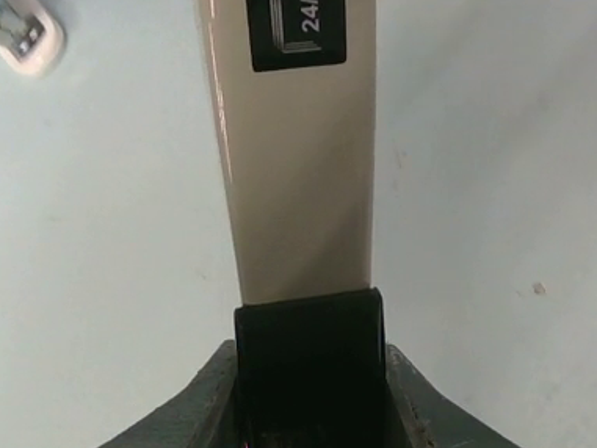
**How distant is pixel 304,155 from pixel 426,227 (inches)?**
4.9 in

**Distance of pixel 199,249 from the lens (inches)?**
10.2 in

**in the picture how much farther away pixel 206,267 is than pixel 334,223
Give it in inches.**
5.4 in

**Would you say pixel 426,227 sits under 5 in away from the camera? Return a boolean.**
False

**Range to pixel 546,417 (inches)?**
8.1 in

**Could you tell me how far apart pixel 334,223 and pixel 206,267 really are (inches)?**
5.8 in

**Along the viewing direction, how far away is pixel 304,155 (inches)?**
4.5 in

